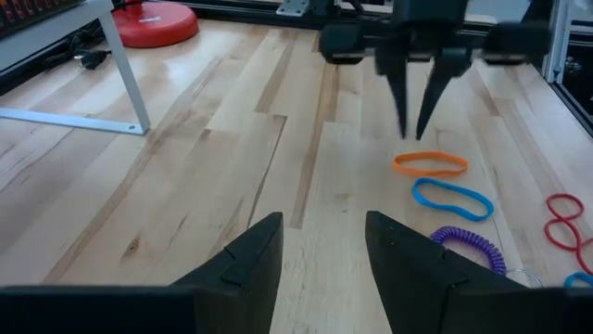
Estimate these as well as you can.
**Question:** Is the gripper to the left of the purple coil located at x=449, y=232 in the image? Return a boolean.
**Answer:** true

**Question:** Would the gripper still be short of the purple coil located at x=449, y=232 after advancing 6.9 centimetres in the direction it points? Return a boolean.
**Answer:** true

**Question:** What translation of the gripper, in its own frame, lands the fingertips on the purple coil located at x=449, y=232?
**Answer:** right: 11.5 centimetres / down: 7.9 centimetres / forward: 12.1 centimetres

